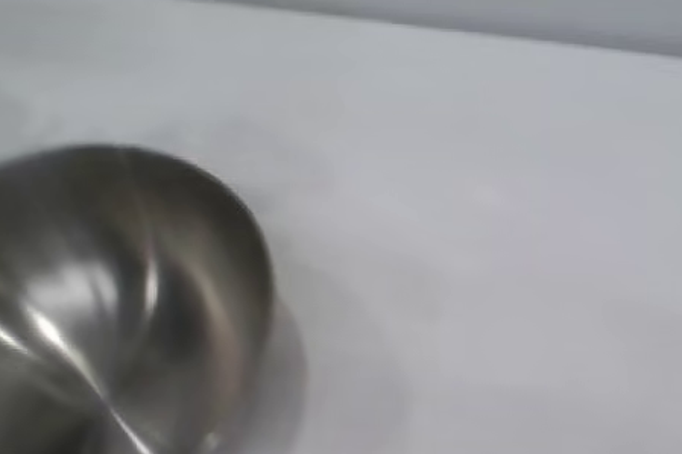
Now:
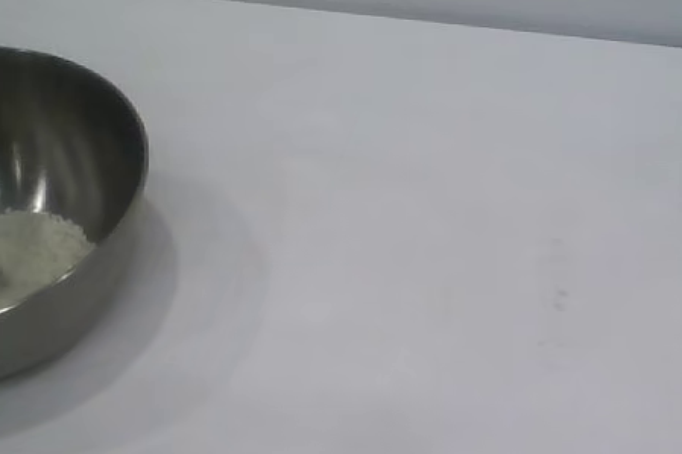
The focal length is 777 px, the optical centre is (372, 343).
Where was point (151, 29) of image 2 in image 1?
[283, 62]
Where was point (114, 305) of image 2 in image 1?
[219, 438]
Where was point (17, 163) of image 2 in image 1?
[129, 261]
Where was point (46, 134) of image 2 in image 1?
[157, 233]
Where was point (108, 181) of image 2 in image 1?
[218, 295]
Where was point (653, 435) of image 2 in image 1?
out of view
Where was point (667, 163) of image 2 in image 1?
out of view
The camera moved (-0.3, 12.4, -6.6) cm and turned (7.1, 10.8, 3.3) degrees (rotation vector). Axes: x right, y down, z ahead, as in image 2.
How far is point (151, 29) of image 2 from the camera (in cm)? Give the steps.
Match in image 1: (283, 62)
Lens distortion: small
With the camera's turn undone = (283, 62) rotated by (-7.1, -10.8, -3.3) degrees = (122, 167)
Disparity in y = 167 - 29 = 138 px
Pixels from centre = 167 - 343 = -176 px
Depth = (focal length * move down - pixels from centre * move ahead) / disparity = (777 * 12.4 - (-176) * (-6.6)) / 138 = (9634.8 - 1161.6) / 138 = 8473.2 / 138 = 61.4 cm
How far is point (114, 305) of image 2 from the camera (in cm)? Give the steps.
Match in image 1: (219, 438)
Lens distortion: small
With the camera's turn undone = (219, 438) rotated by (-7.1, -10.8, -3.3) degrees = (62, 560)
Disparity in y = 560 - 305 = 255 px
Pixels from centre = 560 - 343 = 217 px
Depth = (focal length * move down - pixels from centre * move ahead) / disparity = (777 * 12.4 - 217 * (-6.6)) / 255 = (9634.8 - (-1432.2)) / 255 = 11067 / 255 = 43.4 cm
